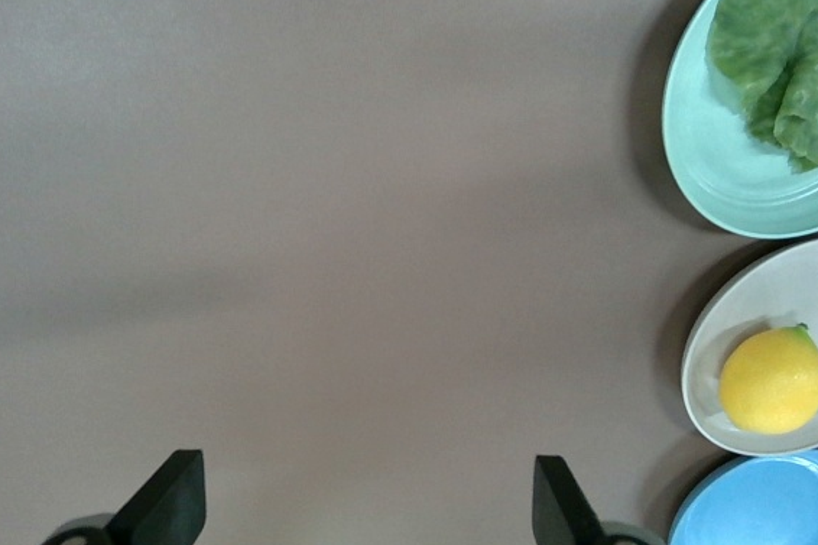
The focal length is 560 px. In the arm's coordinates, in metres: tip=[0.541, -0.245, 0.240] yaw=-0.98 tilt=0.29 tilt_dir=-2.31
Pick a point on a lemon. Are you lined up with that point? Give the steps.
Lemon: at (773, 376)
Where the gripper would land: (363, 232)
Offset right in the image ≈ 0.292 m
Offset up in the image ≈ -0.107 m
Image right, in the arm's axes = (cos(yaw), sin(yaw)) = (cos(-0.98), sin(-0.98)) = (0.557, -0.830)
Image up, in the arm's axes = (-sin(yaw), cos(yaw)) = (0.830, 0.557)
Move = offset right × image right + offset up × image up = 0.292 × (0.557, -0.830) + (-0.107) × (0.830, 0.557) = (0.074, -0.302) m
New position = tip + move = (0.541, -0.245) + (0.074, -0.302) = (0.615, -0.547) m
Length of the move = √(0.074² + (-0.302)²) = 0.311 m
Lined up (within 0.02 m)? 0.311 ≥ 0.02, so no
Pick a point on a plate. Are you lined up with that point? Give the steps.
Plate: at (739, 181)
Where the gripper would land: (363, 232)
Offset right in the image ≈ 0.265 m
Offset up in the image ≈ 0.029 m
Image right, in the arm's axes = (cos(yaw), sin(yaw)) = (cos(-0.98), sin(-0.98)) = (0.557, -0.830)
Image up, in the arm's axes = (-sin(yaw), cos(yaw)) = (0.830, 0.557)
Move = offset right × image right + offset up × image up = 0.265 × (0.557, -0.830) + 0.029 × (0.830, 0.557) = (0.172, -0.204) m
New position = tip + move = (0.541, -0.245) + (0.172, -0.204) = (0.713, -0.449) m
Length of the move = √(0.172² + (-0.204)²) = 0.267 m
Lined up (within 0.02 m)? 0.267 ≥ 0.02, so no
